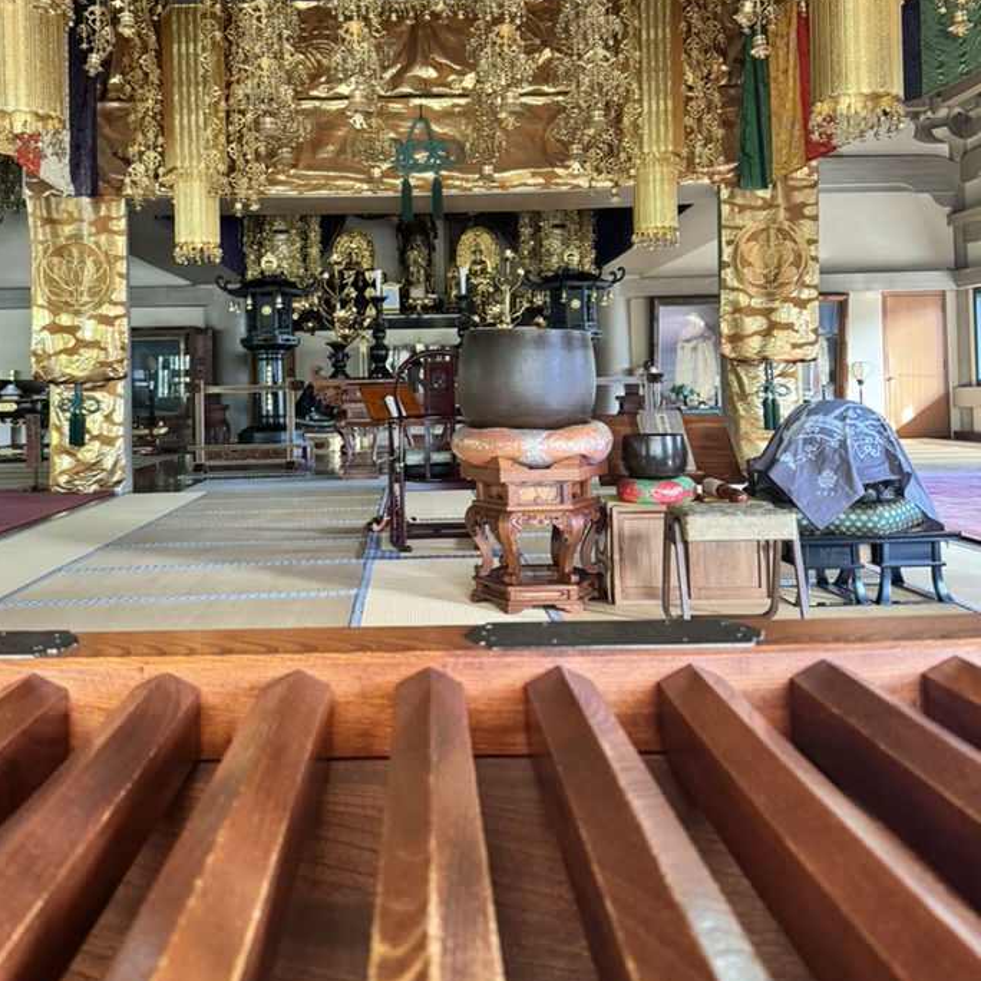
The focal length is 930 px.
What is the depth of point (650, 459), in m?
3.352
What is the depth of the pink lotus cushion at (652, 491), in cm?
332.2
